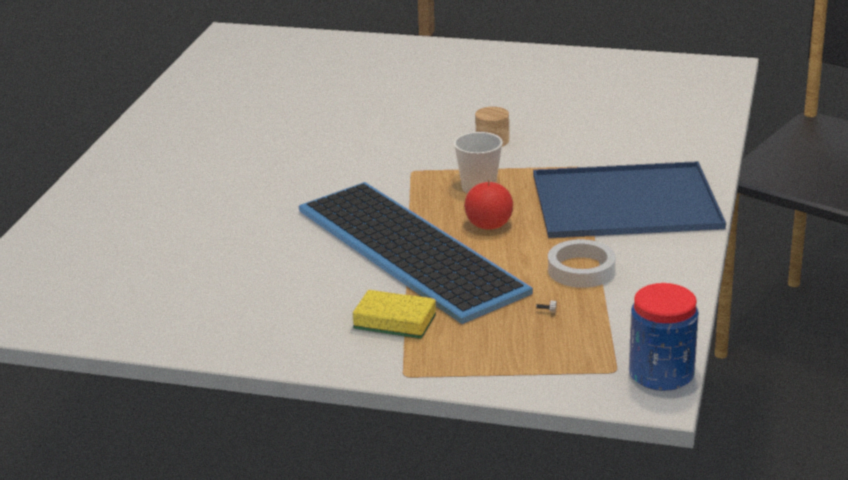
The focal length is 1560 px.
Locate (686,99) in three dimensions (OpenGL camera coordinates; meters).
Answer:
(0.479, 0.256, -2.844)

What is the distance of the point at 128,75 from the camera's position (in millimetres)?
5117

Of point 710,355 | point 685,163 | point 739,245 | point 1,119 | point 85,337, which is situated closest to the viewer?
point 85,337

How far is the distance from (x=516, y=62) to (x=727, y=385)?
3.122 feet

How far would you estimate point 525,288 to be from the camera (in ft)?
7.402

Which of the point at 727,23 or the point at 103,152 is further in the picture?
the point at 727,23

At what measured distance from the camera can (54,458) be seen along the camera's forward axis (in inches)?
130.86

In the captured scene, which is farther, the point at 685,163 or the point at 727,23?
the point at 727,23

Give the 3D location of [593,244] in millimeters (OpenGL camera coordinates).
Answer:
(255, -7, -2341)

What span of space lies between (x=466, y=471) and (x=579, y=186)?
0.908 meters

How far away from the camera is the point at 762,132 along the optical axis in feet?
15.066

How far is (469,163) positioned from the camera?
2508 millimetres

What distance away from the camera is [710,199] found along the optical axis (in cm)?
249.7

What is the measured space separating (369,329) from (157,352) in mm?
297

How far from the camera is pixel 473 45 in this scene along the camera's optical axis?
10.171 feet

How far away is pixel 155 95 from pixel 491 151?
76.7 cm

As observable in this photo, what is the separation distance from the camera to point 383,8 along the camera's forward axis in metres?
5.572
